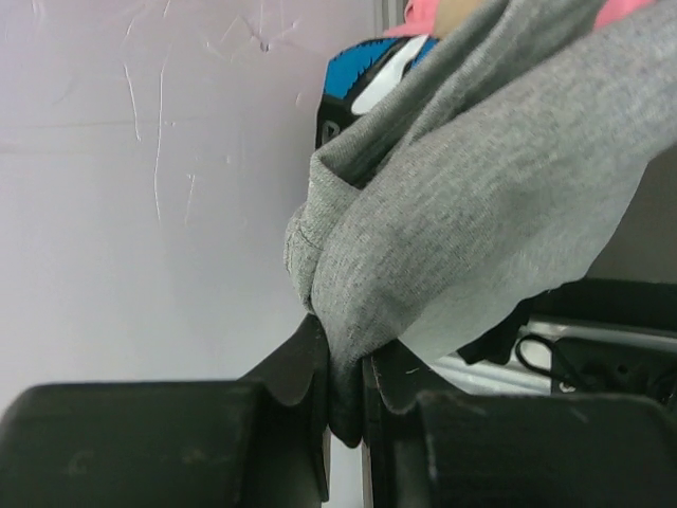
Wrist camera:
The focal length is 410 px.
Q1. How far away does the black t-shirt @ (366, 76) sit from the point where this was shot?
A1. Maybe 13.3 inches.

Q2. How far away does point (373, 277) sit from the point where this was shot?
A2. Maybe 3.5 inches.

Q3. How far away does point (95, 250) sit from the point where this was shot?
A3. Maybe 11.2 inches.

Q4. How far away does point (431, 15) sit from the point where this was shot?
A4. Maybe 14.3 inches.

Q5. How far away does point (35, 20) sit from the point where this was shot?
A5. Maybe 10.1 inches.

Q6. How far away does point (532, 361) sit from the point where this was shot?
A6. Maybe 13.9 inches.

